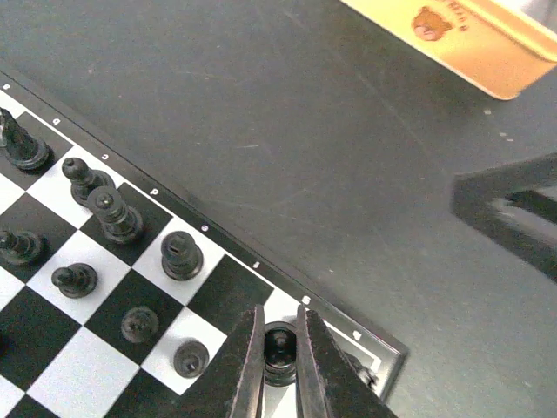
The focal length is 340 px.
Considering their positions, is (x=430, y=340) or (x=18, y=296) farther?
(x=430, y=340)

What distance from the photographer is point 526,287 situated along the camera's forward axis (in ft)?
0.722

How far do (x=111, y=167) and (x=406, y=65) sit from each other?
0.715 ft

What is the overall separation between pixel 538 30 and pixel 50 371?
1.064 ft

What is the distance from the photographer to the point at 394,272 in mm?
205

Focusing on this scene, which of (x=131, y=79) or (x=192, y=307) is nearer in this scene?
(x=192, y=307)

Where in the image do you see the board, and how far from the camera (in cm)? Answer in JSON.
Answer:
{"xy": [228, 294], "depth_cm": 16.6}

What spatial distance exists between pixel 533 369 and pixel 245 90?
248 mm

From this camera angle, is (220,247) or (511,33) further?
(511,33)

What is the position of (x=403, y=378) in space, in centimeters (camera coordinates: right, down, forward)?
(6.8, 9.2, 18.7)

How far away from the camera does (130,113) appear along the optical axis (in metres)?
0.201

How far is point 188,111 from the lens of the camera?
0.687ft

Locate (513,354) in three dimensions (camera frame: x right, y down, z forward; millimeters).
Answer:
(142, 87, 204)

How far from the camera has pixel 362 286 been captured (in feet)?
0.651

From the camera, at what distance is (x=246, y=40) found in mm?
234

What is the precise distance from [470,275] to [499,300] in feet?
0.079

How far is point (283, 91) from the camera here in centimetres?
22.7

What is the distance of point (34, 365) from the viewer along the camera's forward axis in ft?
0.466
